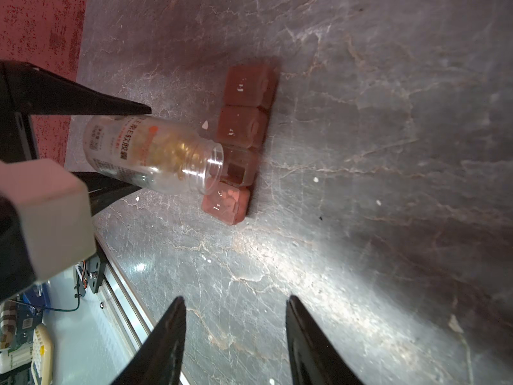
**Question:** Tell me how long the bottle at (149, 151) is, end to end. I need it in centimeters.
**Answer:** 9.8 cm or so.

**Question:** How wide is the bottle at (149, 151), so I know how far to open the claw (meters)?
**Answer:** Probably around 0.045 m.

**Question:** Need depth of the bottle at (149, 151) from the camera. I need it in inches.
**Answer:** Estimated at 5.5 in.

